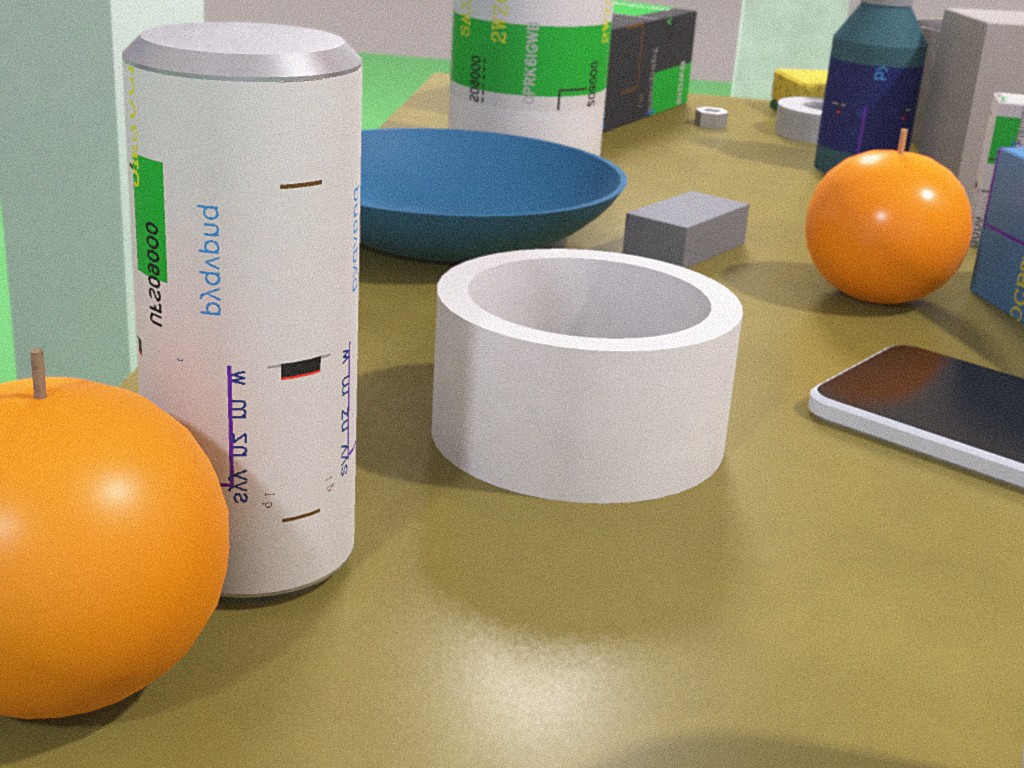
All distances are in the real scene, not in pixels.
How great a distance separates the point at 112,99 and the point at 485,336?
1.39m

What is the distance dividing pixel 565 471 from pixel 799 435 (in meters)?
0.10

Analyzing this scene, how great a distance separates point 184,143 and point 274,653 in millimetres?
118

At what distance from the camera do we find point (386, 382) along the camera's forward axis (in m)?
0.47

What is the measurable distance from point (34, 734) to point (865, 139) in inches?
24.54

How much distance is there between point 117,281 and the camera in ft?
5.71

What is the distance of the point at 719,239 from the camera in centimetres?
62.7

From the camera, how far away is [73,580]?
0.831 feet

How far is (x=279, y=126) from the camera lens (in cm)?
28.5

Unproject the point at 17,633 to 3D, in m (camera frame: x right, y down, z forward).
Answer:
(-0.093, 0.047, 0.253)

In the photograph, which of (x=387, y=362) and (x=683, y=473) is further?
(x=387, y=362)

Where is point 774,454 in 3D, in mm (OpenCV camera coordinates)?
(84, 23, 431)

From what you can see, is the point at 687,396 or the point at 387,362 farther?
the point at 387,362

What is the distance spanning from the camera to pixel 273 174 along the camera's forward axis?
0.29 metres

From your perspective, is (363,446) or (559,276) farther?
(559,276)

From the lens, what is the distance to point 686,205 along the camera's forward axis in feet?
2.08

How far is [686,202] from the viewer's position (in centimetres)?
63.8
